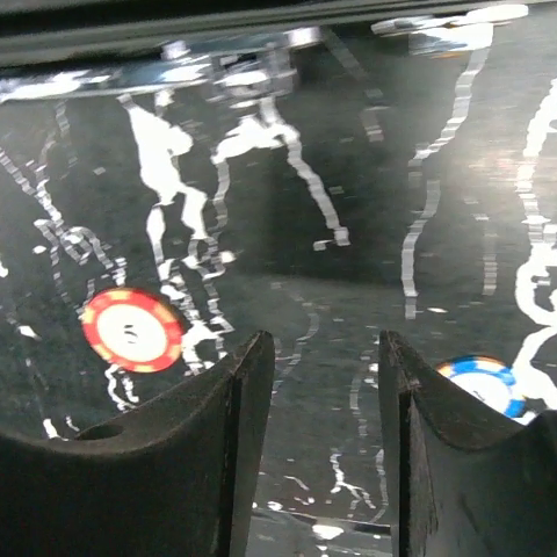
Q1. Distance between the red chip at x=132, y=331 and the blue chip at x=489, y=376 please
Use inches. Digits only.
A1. 5.6

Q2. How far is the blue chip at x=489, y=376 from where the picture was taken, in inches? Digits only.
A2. 7.8

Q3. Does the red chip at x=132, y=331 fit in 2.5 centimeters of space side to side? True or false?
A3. false

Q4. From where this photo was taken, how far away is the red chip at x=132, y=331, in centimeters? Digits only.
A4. 20.1

